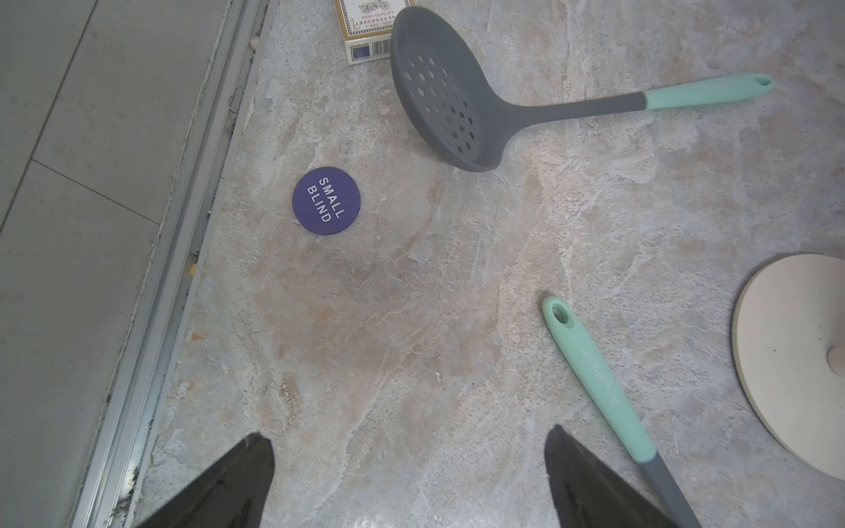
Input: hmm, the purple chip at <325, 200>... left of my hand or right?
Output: From what I can see, left.
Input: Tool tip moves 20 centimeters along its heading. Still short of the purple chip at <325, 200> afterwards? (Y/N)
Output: N
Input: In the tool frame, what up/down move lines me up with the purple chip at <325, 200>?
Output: It's 3.9 centimeters up.
